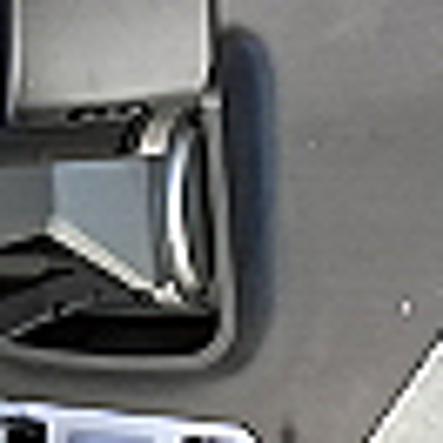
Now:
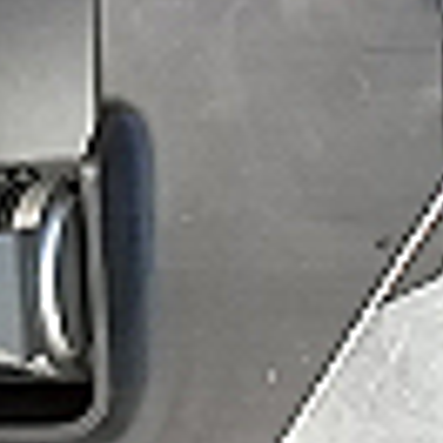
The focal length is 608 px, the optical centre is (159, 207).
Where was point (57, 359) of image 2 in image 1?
[184, 288]
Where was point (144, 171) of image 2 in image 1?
[265, 99]
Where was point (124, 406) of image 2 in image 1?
[248, 337]
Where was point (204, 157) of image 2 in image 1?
[330, 81]
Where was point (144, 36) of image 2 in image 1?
out of view
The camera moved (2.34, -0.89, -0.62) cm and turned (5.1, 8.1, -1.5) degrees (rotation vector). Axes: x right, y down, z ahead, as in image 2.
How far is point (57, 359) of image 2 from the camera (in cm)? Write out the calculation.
Same point in image 1: (184, 288)
Lens distortion: small
Without the rotation = (184, 288) rotated by (-5.1, -8.1, 1.5) degrees = (95, 344)
Parallax in x = 95 - 57 = 38 px
Pixels from centre = 95 - 159 = -64 px
Depth = (focal length · move right - pixels from centre · move ahead) / parallax = (608 · 2.34 - (-64) · (-0.62)) / 38 = (1422.72 - 39.68) / 38 = 1383.04 / 38 = 36.4 cm
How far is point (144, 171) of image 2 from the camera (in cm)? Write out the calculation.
Same point in image 1: (265, 99)
Lens distortion: small
Without the rotation = (265, 99) rotated by (-5.1, -8.1, 1.5) degrees = (179, 157)
Parallax in x = 179 - 144 = 35 px
Pixels from centre = 179 - 159 = 20 px
Depth = (focal length · move right - pixels from centre · move ahead) / parallax = (608 · 2.34 - 20 · (-0.62)) / 35 = (1422.72 - (-12.4)) / 35 = 1435.12 / 35 = 41.0 cm
